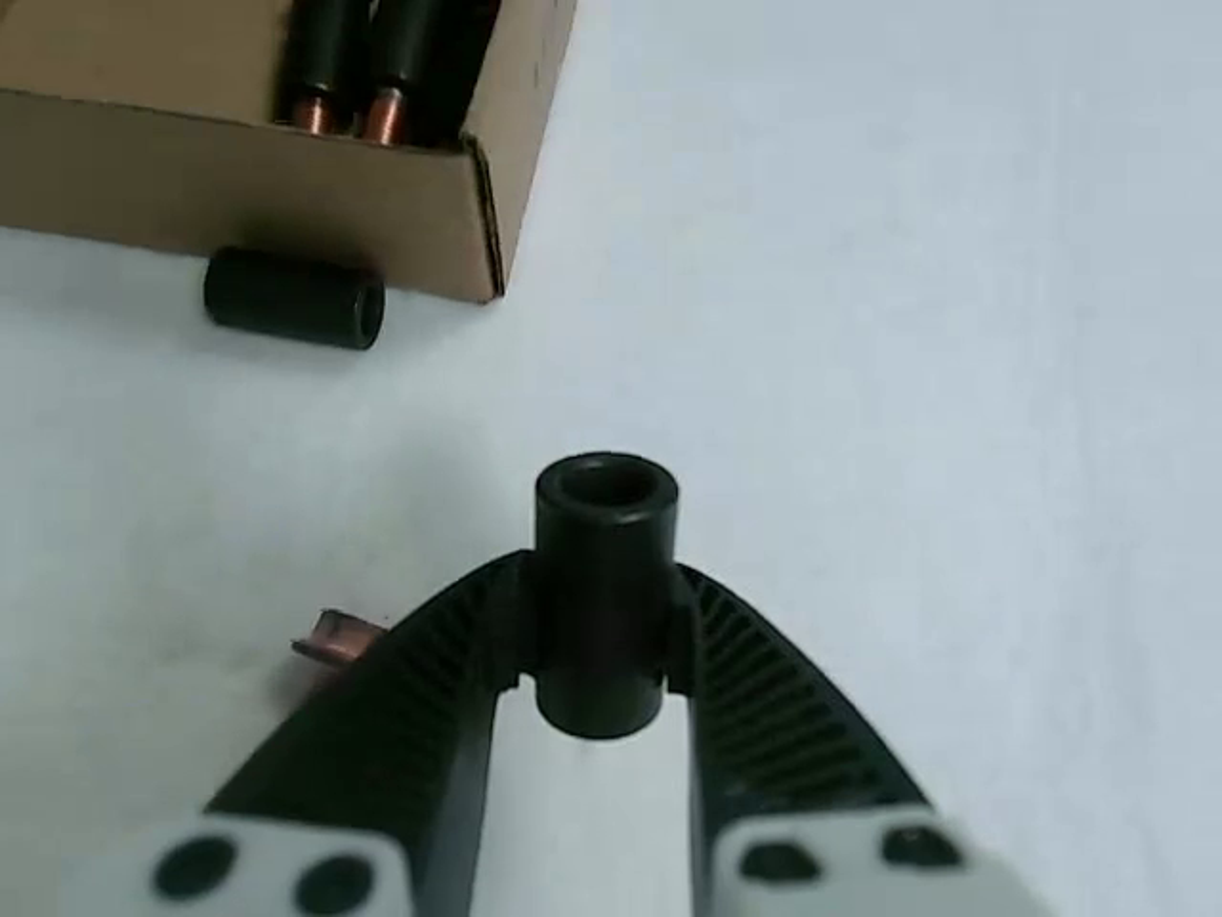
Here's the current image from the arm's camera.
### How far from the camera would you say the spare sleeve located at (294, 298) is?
Somewhere near 18.3 centimeters.

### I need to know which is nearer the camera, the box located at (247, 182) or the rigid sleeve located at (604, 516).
The rigid sleeve, I think.

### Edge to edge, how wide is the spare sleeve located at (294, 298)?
roughly 1.8 centimeters

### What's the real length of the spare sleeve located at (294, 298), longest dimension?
Around 3.7 centimeters, longest side.

